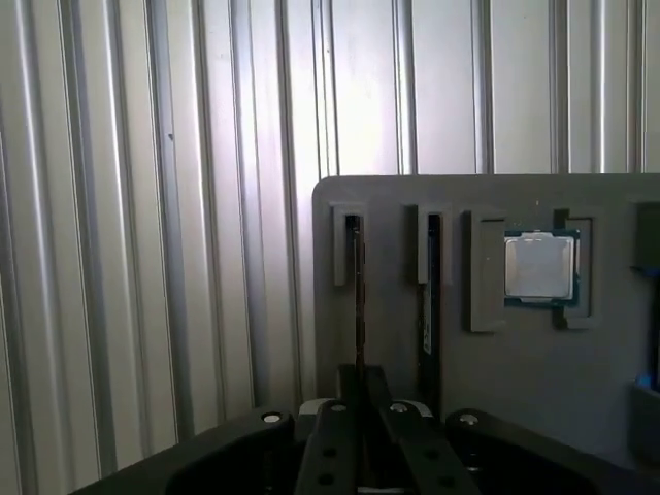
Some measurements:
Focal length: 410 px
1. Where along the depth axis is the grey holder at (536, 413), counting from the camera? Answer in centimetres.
around 20.5 cm
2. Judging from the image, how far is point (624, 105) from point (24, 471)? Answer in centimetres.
around 35.6 cm
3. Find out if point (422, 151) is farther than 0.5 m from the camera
nope
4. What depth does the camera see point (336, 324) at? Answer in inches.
around 7.7 in
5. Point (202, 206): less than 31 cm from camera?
yep
